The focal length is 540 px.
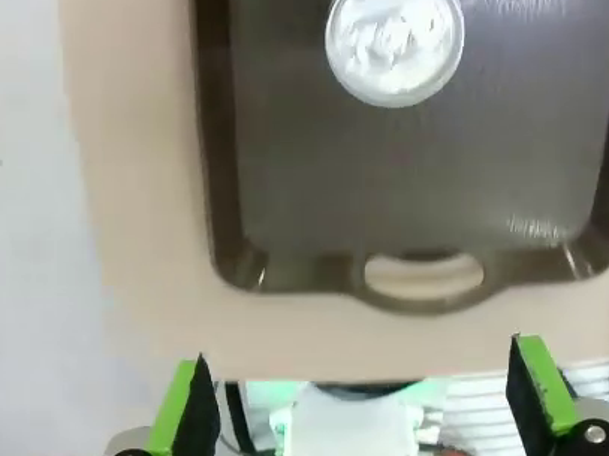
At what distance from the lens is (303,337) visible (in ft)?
1.365

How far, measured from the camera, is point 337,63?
7.70 inches

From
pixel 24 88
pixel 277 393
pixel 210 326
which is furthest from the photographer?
pixel 277 393

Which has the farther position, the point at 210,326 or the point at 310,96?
the point at 210,326

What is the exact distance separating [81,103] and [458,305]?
0.939 feet

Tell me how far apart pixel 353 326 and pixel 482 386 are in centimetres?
32.4

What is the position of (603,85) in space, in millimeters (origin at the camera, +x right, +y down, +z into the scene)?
(199, -94, 313)

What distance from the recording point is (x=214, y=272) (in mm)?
386

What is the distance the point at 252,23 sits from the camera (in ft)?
0.986

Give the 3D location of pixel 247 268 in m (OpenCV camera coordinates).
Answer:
(-0.039, 0.027, 0.365)

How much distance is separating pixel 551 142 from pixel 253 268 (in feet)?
0.722

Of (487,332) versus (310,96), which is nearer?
(310,96)

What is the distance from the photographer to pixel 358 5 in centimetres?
18.5

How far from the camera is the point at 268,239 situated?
0.370 meters

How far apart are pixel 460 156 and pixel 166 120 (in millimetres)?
190

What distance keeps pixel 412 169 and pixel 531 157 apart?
8.3 centimetres

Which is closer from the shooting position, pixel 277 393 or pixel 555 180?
pixel 555 180

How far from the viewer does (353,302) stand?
15.68 inches

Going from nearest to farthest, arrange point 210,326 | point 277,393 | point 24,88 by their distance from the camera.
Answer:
1. point 24,88
2. point 210,326
3. point 277,393

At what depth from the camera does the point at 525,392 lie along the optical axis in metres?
0.112

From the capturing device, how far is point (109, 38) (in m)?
0.305

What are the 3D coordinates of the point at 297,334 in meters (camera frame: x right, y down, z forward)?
(-0.006, 0.083, 0.414)

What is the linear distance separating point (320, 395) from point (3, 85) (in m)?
0.447
